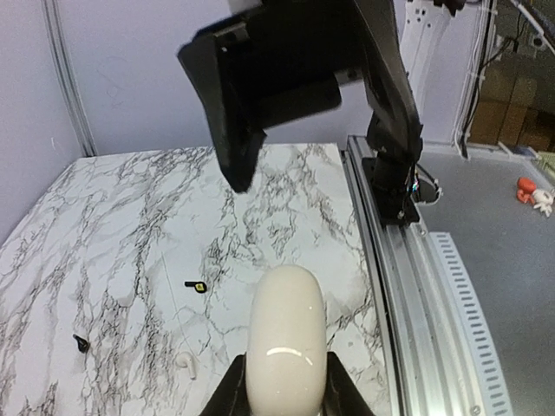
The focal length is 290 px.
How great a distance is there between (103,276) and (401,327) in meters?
0.411

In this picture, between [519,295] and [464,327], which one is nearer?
[464,327]

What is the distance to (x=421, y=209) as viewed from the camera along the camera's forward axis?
47.2 centimetres

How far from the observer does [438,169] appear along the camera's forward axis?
22.36 inches

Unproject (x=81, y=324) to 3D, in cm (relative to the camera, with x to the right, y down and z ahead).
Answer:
(-26.7, 14.7, 30.7)

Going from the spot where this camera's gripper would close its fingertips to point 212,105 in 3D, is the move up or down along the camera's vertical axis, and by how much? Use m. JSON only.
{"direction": "up", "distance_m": 0.094}

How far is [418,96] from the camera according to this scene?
0.388m

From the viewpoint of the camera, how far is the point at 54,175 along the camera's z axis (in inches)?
23.42

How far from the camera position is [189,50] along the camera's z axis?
117 millimetres

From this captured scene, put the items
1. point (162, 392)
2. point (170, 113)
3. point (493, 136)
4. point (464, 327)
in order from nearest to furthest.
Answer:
point (162, 392)
point (464, 327)
point (170, 113)
point (493, 136)

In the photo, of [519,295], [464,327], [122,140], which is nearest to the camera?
[464,327]

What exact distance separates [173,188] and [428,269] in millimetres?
462

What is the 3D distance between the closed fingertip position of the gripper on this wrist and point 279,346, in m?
0.029

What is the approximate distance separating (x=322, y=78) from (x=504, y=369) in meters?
0.368

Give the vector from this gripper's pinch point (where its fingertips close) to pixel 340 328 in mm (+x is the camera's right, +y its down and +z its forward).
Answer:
(64, 77, 218)

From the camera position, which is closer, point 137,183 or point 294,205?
point 294,205

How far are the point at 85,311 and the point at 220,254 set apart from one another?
8.41 inches

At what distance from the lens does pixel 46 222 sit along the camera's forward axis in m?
0.469

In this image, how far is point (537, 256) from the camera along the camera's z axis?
367 millimetres

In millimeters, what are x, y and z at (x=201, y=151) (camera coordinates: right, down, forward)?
(-185, -143, 642)

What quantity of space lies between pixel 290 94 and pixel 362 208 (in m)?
0.354

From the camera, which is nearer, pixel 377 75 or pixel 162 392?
pixel 377 75

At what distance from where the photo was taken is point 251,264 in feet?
1.272

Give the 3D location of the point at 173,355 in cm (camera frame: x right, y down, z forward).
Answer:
(-12.3, 15.9, 28.7)

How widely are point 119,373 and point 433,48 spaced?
59.4 centimetres

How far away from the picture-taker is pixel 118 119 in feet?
2.220

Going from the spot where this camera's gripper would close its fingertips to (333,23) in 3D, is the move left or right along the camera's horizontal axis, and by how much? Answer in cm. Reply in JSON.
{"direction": "right", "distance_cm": 2.4}
